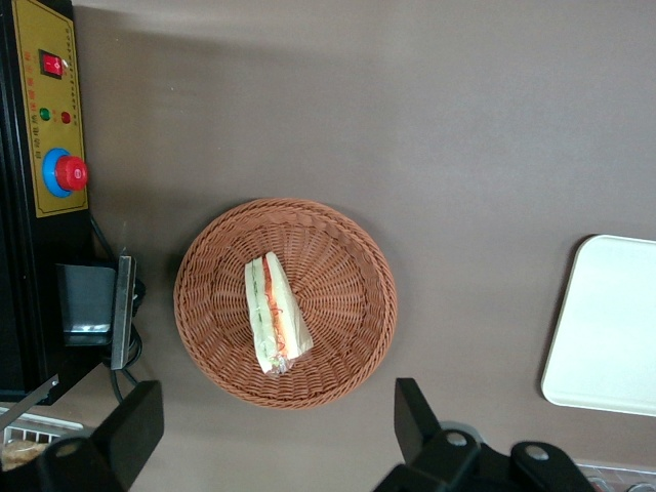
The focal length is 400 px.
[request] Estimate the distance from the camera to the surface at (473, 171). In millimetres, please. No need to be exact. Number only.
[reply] 533
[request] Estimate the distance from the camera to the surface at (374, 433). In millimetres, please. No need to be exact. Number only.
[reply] 624
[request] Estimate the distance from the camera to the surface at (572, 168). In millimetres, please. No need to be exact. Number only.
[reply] 531
